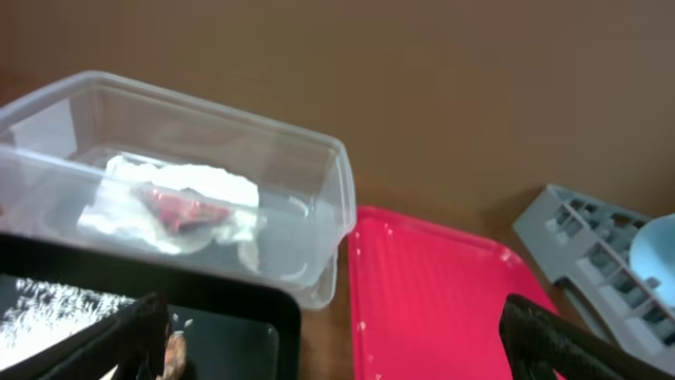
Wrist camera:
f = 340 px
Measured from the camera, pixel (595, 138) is 59 cm away.
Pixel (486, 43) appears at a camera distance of 50 cm.
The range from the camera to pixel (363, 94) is 55 cm.
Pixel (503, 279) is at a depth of 51 cm.
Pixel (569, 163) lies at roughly 61 cm from the camera.
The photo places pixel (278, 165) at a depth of 47 cm.
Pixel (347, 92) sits 55 cm from the camera.
